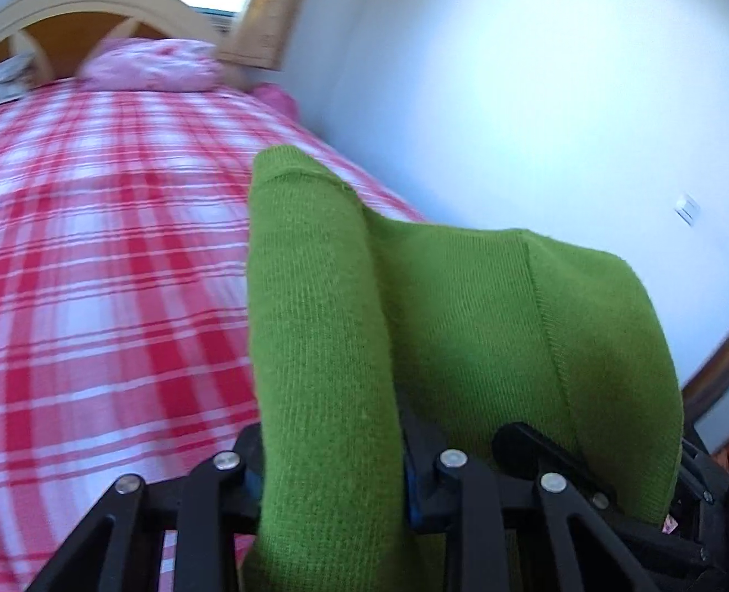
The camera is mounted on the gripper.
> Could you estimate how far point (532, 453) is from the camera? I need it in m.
0.095 m.
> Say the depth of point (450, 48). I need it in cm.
129.5 cm.
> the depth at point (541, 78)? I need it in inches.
41.3 in.
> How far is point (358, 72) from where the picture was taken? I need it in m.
1.725 m.
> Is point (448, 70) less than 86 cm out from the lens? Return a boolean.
False
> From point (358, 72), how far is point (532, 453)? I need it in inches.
84.5 in.
